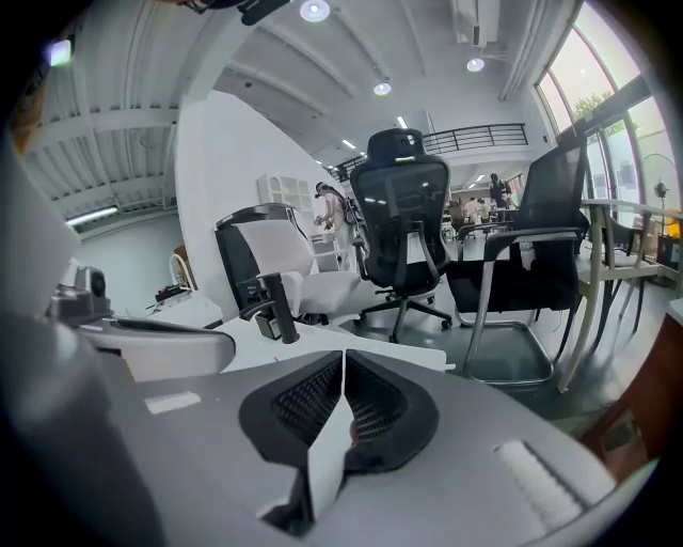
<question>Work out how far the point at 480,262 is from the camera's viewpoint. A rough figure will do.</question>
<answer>665 millimeters</answer>
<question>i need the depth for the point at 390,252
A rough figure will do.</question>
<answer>842 millimeters</answer>
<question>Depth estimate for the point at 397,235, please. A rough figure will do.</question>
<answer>800 millimeters</answer>
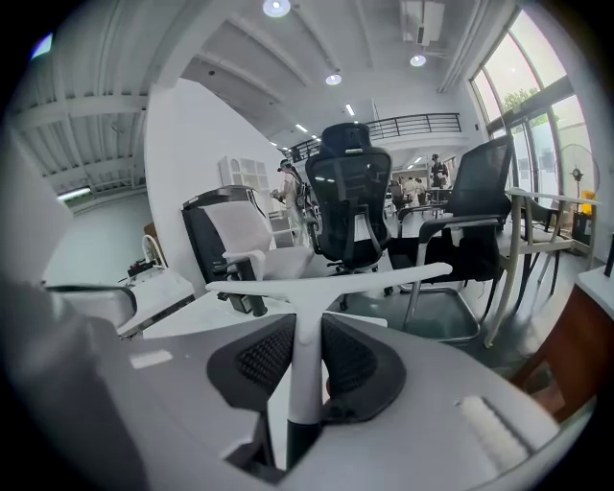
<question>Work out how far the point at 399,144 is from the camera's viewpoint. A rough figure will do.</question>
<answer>3802 millimeters</answer>
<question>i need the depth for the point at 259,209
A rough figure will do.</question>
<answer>1418 millimeters</answer>
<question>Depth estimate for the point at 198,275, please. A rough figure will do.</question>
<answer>1175 millimeters</answer>
